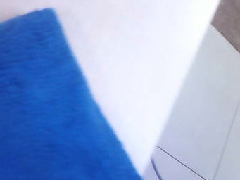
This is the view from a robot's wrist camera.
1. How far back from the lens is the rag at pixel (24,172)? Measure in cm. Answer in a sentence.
In camera coordinates, the rag at pixel (24,172) has a depth of 14.5 cm.
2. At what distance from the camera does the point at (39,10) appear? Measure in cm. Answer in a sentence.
The picture puts the point at (39,10) at a depth of 17.0 cm.
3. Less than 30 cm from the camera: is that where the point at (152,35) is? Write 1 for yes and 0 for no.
1
